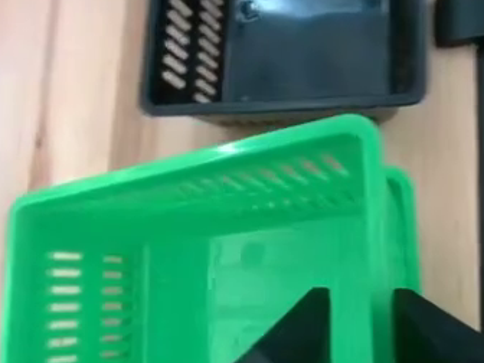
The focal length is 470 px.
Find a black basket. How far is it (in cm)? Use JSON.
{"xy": [285, 43], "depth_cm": 24.1}
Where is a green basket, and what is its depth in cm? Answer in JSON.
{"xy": [170, 249], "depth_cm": 22.8}
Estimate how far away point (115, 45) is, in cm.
26.0
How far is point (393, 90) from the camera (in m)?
0.22
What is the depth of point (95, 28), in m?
0.26
